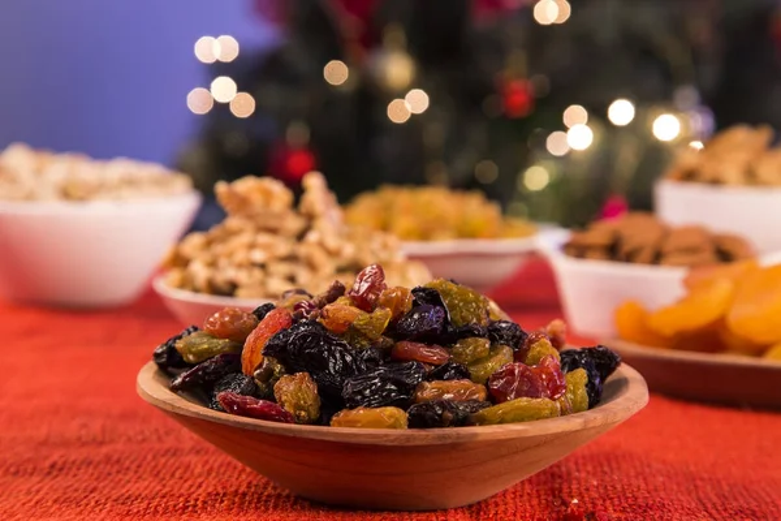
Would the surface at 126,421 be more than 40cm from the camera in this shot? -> yes
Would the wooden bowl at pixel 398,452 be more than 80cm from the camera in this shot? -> no
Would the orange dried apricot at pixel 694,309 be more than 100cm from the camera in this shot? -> no
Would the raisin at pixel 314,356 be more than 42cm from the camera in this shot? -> yes
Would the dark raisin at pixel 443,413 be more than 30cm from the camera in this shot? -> yes
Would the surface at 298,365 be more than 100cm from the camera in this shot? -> no
